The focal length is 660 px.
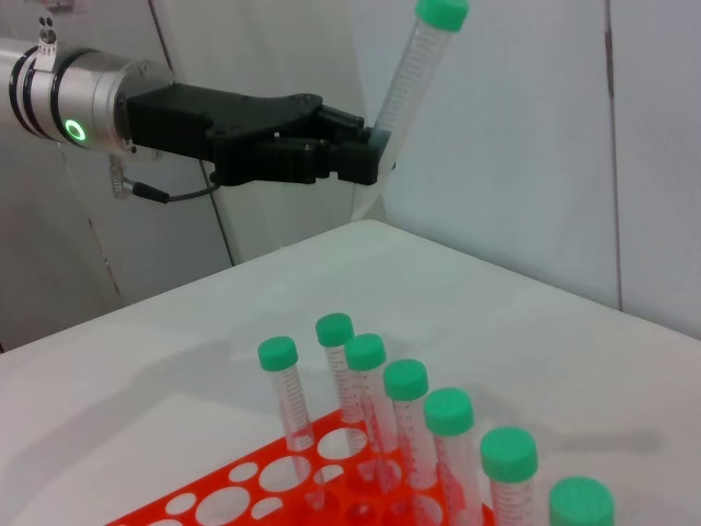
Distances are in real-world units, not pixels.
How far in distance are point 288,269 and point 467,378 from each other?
33.8 cm

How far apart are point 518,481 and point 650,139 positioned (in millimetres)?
331

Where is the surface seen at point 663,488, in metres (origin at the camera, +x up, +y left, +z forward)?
(-0.130, -0.178, 0.390)

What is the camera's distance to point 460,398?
0.284 metres

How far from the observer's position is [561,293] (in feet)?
2.028

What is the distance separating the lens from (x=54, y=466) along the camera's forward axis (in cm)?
51.8

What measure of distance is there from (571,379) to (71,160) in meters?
1.907

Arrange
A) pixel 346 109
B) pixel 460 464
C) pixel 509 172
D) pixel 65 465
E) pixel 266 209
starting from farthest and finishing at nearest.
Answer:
pixel 266 209 > pixel 346 109 > pixel 509 172 > pixel 65 465 > pixel 460 464

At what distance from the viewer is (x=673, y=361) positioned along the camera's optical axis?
0.496 m

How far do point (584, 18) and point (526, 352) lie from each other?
0.859 feet

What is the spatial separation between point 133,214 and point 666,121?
1938mm

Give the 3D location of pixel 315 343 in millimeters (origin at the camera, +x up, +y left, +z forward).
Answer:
(-74, 39, 623)

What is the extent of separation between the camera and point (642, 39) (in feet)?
1.525

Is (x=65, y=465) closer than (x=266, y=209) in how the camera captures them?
Yes

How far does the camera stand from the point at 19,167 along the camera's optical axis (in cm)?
200.6

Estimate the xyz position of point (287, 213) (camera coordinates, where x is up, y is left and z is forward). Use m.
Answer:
(0.136, 0.182, 1.715)

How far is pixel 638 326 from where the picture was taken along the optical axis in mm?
545

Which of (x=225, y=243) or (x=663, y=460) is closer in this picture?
(x=663, y=460)

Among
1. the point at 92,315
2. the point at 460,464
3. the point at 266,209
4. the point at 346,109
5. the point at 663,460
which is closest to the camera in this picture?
the point at 460,464

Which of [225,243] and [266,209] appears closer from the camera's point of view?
[266,209]

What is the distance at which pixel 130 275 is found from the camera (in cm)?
222.6

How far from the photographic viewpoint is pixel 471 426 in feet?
0.932

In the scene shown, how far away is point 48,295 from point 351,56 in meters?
1.468
